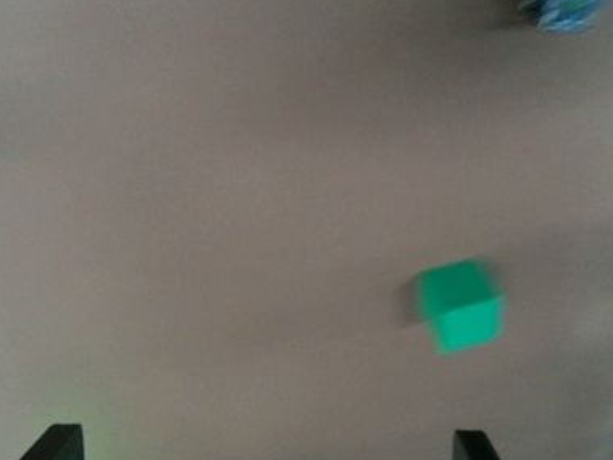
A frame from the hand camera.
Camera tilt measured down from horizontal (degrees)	50
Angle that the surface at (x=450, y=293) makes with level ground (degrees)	89
